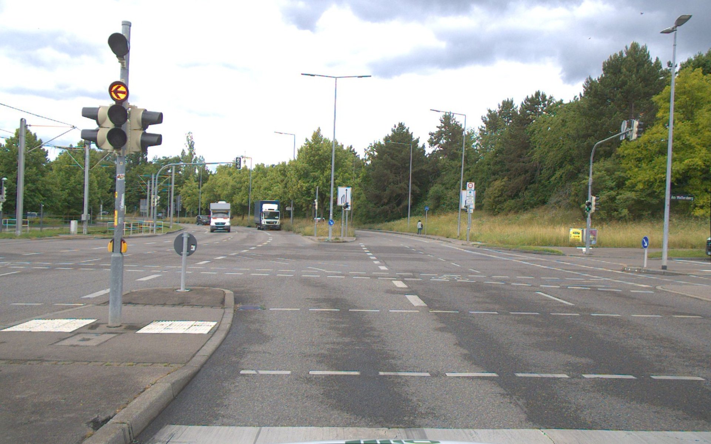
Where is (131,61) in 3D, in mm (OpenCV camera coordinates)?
(-3088, -2010, 8019)

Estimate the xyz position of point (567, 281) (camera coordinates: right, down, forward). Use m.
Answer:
(5.54, 1.61, 16.07)

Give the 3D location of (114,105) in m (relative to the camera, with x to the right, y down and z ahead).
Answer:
(-3.25, -1.42, 7.89)

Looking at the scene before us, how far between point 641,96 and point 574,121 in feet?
40.5

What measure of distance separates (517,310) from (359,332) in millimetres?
3615

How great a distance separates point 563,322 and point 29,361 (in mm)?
7142

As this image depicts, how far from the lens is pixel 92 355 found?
20.9ft

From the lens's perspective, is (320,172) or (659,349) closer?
(659,349)

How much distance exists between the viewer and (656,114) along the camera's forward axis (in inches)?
2002

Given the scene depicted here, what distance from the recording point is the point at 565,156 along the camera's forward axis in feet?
225

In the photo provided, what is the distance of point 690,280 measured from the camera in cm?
1718

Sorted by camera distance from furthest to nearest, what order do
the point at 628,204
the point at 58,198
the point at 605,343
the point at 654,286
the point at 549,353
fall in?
the point at 58,198
the point at 628,204
the point at 654,286
the point at 605,343
the point at 549,353

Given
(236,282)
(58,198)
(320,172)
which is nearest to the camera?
(236,282)

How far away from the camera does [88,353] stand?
257 inches

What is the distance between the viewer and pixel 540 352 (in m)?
7.05

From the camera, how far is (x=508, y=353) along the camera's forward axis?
7.04 metres

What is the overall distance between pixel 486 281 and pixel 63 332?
10.7 metres

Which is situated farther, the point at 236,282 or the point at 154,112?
the point at 236,282

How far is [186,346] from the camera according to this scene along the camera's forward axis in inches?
273

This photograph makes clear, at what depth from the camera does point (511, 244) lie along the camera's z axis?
37671 millimetres

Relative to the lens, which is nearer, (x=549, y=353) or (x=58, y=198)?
(x=549, y=353)

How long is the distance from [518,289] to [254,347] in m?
8.34

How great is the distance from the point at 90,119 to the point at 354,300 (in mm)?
5631
